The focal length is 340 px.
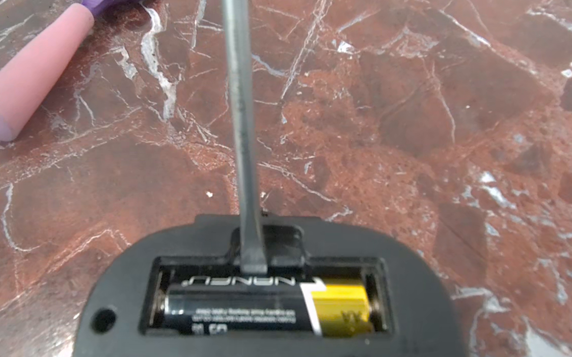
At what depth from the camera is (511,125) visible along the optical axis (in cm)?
17.9

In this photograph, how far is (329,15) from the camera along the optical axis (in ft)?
0.777

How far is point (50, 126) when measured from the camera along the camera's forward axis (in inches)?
7.46

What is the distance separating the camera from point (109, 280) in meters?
0.069

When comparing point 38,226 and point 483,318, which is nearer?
point 483,318

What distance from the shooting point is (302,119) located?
18.6cm

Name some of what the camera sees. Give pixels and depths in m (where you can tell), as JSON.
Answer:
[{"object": "screwdriver", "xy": [236, 78]}, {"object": "pink handle", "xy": [41, 62], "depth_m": 0.194}, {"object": "table", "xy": [476, 78], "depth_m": 0.197}, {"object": "battery", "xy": [243, 306]}]

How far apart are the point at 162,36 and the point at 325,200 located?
16.2 cm

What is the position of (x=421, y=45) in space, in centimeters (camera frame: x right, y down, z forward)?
(8.3, -7.7, 21.6)

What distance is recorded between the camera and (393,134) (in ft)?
0.585

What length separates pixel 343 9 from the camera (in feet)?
0.784

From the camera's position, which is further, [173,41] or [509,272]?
[173,41]

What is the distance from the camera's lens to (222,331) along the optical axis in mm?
67

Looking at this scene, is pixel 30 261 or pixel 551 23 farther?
pixel 551 23

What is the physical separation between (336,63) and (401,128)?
0.191ft

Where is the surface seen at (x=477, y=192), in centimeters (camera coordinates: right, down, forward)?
(8.5, 0.6, 15.9)

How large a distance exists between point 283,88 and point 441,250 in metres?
0.114
